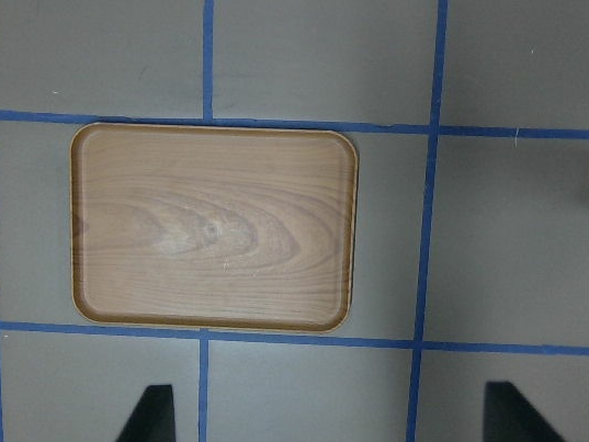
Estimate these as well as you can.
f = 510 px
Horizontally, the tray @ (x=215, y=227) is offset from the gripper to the left.
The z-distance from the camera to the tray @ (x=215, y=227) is 55.9 cm.
